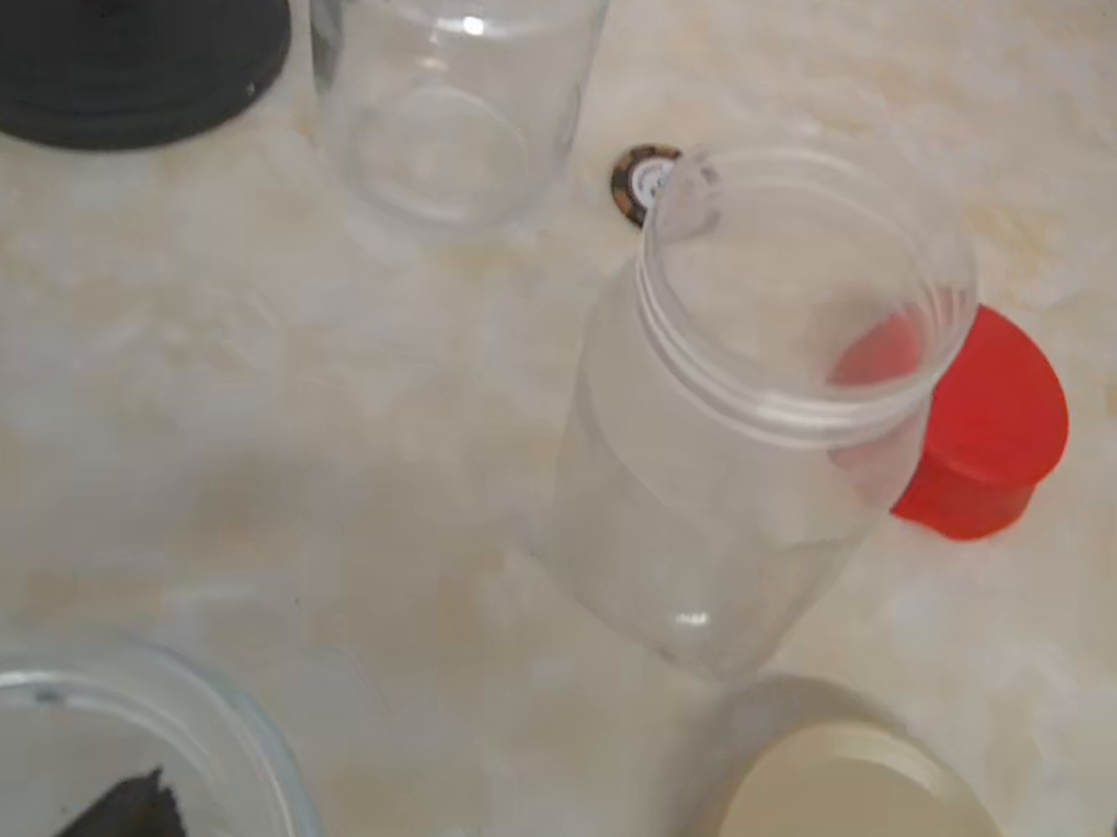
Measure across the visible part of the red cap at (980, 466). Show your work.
Physical size ≈ 6.7 cm
Endpoints: (950, 540), (1033, 341)
Apparent size = √((1033 − 950)² + (540 − 341)²) = 216 px
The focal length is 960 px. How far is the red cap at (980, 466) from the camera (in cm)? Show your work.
Depth = focal length × physical size / apparent size = 960 × 6.7 / 216 = 29.8 cm
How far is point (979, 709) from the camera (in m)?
0.270
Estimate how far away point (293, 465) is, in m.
0.261
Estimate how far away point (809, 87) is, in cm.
40.5
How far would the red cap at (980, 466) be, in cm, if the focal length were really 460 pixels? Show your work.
Depth = focal length × physical size / apparent size = 460 × 6.7 / 216 = 14.3 cm
